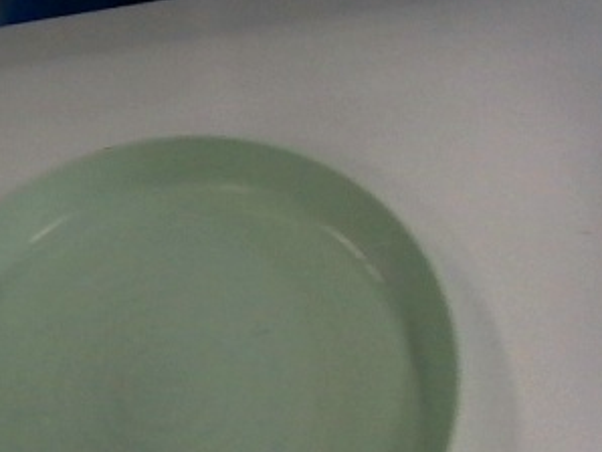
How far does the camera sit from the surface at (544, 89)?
About 0.333 meters from the camera.
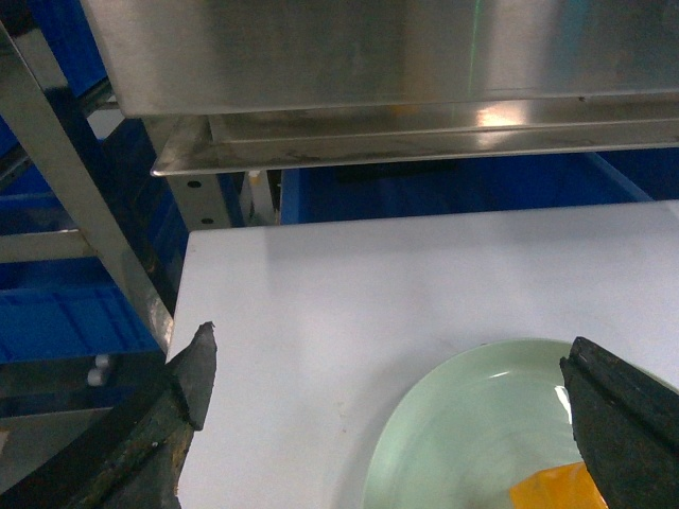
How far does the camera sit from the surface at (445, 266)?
About 0.294 meters from the camera.
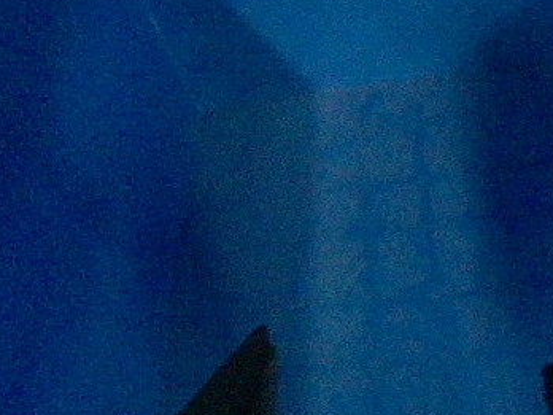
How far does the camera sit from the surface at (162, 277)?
About 0.284 meters from the camera.
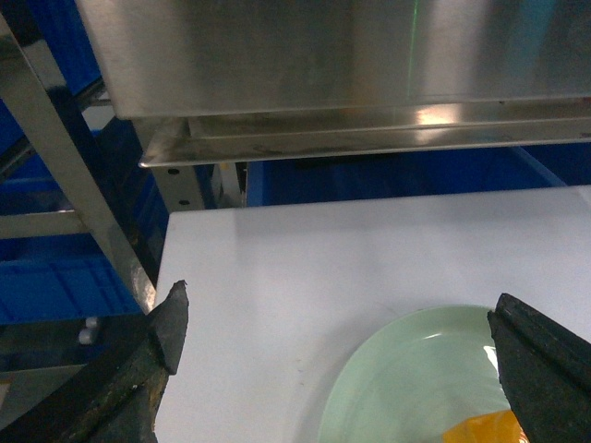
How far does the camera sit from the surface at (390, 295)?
About 0.266 meters from the camera.
